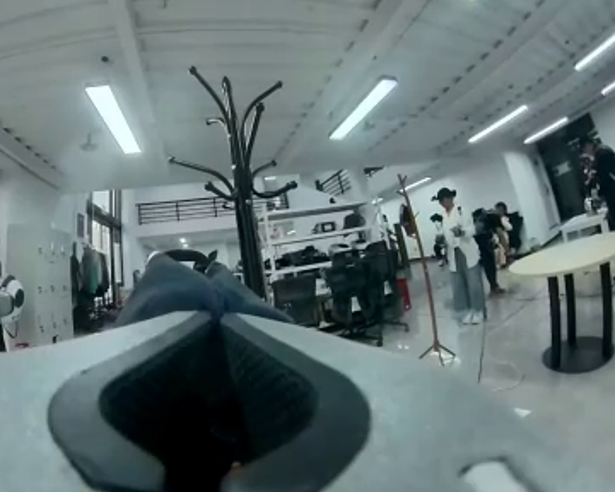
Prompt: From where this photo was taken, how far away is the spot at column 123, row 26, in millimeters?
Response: The camera is 882 mm from the spot at column 123, row 26.

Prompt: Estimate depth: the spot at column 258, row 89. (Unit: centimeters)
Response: 228.2 cm from the camera.

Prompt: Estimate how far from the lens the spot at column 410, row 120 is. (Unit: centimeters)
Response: Maybe 382.5 cm.

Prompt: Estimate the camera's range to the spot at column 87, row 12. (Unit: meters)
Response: Depth: 0.778 m.

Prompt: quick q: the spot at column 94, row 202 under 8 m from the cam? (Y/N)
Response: Y

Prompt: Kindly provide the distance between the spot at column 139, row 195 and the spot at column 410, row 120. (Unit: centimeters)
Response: Roughly 472.2 cm in a straight line.

